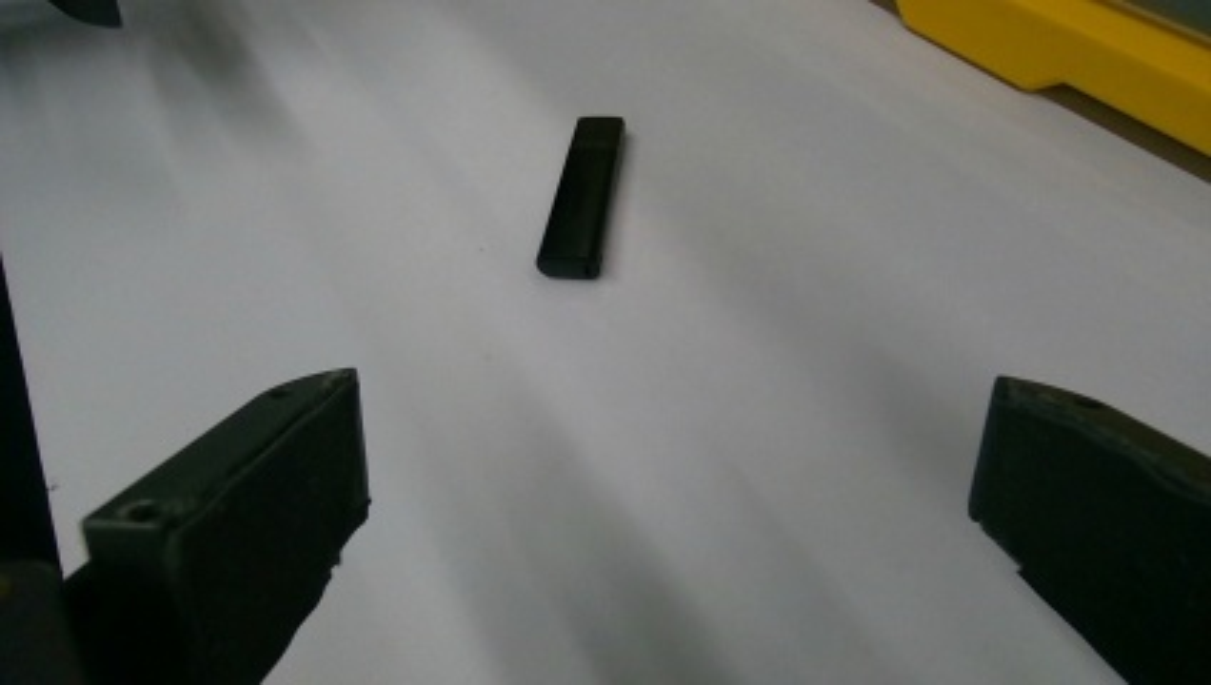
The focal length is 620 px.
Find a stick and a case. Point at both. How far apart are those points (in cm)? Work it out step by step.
Stick: at (581, 198), depth ≈ 18.6 cm
Case: at (1083, 49), depth ≈ 17.7 cm
Difference across the image ≈ 15.0 cm
Depth difference = 18.6 - 17.7 = 0.9 cm
Total distance = √(difference across the image² + depth difference²) = √(15.0² + 0.9²) = 15.0 cm
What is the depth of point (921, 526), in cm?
13.5
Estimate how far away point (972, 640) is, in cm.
12.3
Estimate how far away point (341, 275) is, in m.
0.194
